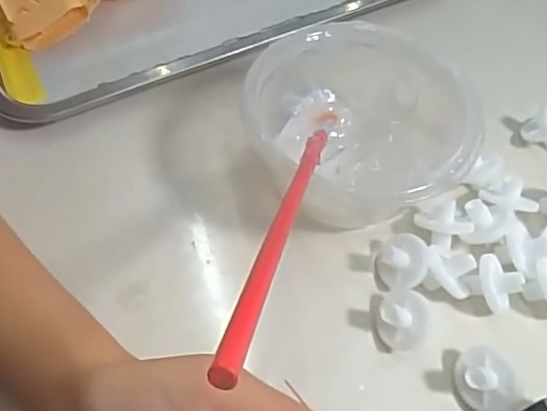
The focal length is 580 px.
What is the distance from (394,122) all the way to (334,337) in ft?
0.41

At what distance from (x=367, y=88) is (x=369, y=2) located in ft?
0.30

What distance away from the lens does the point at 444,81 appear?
324 millimetres

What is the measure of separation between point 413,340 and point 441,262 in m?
0.04

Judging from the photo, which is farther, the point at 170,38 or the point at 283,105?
the point at 170,38

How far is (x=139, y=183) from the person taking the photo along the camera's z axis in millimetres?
335

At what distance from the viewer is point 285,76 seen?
326 millimetres

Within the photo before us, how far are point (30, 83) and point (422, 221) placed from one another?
263 millimetres

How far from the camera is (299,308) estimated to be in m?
0.31

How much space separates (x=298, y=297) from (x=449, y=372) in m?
0.07

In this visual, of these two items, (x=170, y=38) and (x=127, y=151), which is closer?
(x=127, y=151)

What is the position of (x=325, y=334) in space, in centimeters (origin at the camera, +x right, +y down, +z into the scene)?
(2.4, 6.3, 30.0)

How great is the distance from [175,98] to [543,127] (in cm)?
21.8

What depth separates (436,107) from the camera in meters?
0.33

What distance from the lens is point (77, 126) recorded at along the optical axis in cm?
34.9

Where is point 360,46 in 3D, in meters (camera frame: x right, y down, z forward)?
(0.048, -0.090, 0.328)

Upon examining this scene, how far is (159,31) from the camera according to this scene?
15.37 inches

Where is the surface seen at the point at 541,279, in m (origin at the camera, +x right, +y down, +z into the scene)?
(0.127, 0.034, 0.311)

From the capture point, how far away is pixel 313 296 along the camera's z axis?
1.016ft

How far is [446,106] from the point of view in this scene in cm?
32.1
